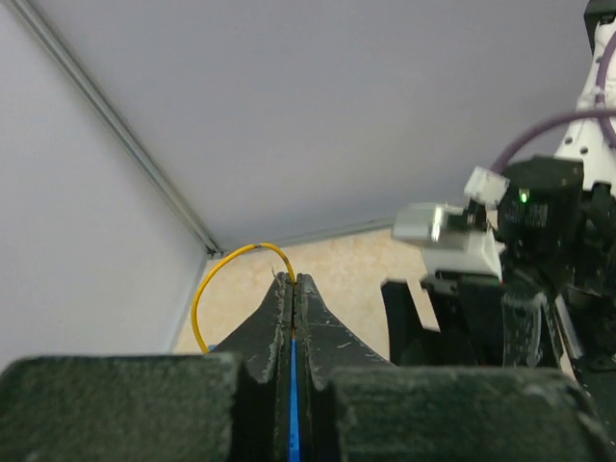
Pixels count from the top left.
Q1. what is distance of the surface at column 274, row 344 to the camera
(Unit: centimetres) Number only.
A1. 8.5

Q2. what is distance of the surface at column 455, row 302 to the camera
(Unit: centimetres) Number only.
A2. 31.7

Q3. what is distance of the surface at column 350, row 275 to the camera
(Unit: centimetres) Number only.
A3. 82.3

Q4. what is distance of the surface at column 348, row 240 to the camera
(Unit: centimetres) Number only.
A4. 89.1

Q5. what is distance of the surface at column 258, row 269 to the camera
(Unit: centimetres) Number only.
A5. 94.0

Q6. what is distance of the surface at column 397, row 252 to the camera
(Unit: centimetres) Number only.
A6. 81.8

